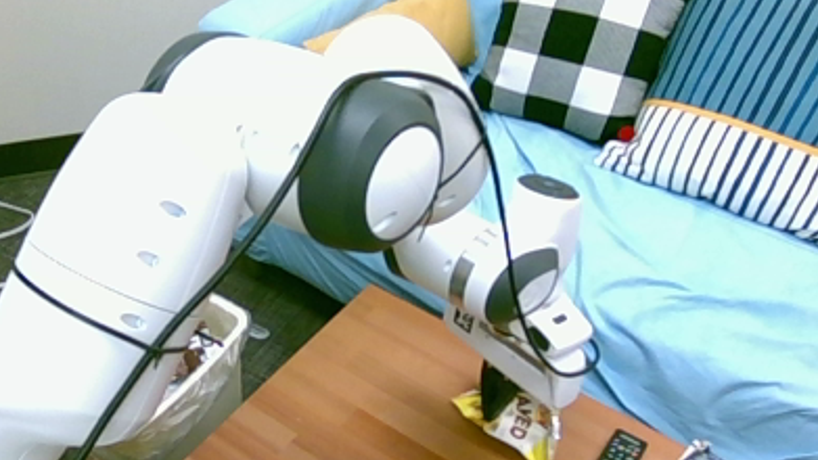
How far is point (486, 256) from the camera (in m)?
0.818
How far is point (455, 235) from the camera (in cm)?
84.3
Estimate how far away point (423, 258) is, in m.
0.859
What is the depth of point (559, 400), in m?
0.933
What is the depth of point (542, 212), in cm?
83.7
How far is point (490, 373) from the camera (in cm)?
103.6
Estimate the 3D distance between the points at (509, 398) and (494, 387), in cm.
2.3
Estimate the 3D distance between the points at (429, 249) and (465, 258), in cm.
4.2
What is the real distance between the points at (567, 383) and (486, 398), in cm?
15.0
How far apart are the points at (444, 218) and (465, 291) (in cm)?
18.9
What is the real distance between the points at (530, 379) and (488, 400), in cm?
10.2
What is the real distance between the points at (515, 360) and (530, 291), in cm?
17.0
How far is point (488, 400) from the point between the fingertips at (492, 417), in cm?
3.2
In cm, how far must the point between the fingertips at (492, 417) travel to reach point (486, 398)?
3.4
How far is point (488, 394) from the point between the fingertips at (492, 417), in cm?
4.1
